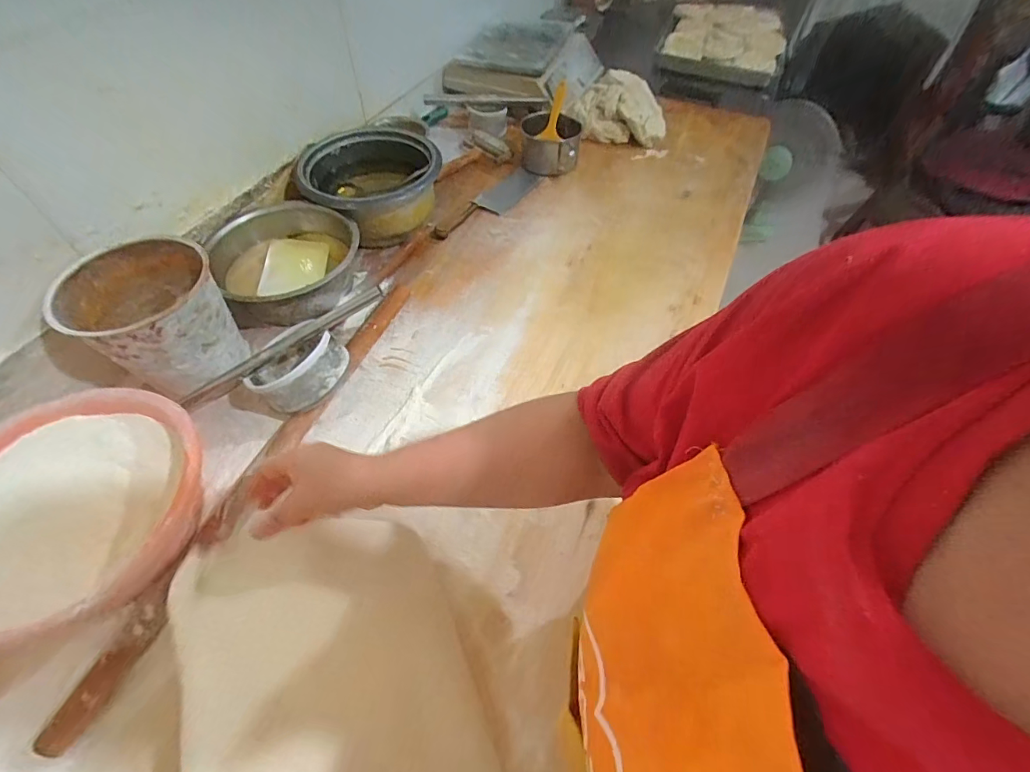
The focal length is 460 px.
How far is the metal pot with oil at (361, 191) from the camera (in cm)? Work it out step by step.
Endpoints: (293, 172), (440, 172)
Physical size ≈ 24.3 cm
Size in pixels = 440 − 293 = 147 px
Distance from the camera = focal length × physical size ÷ size in pixels = 460 × 24.3 ÷ 147 = 76.0 cm
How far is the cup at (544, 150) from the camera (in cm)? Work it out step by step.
Endpoints: (547, 111), (547, 177)
Physical size ≈ 11.9 cm
Size in pixels = 177 − 111 = 66 px
Distance from the camera = focal length × physical size ÷ size in pixels = 460 × 11.9 ÷ 66 = 82.9 cm
